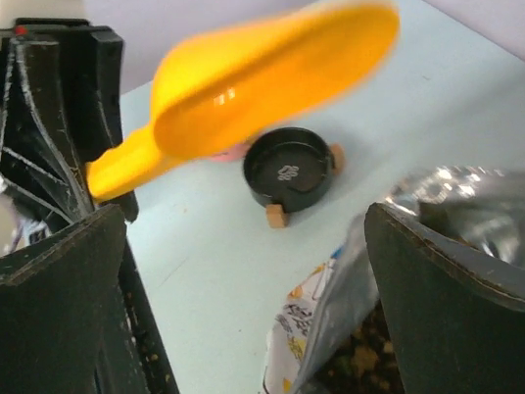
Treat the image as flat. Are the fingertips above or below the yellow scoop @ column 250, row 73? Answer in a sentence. In the image, the fingertips are below the yellow scoop @ column 250, row 73.
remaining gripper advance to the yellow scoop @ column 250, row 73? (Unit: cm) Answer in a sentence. To be level with the yellow scoop @ column 250, row 73, the gripper must still advance 5.3 cm.
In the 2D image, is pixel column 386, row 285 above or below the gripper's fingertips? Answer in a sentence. Pixel column 386, row 285 appears below the gripper's fingertips in the 2D image.
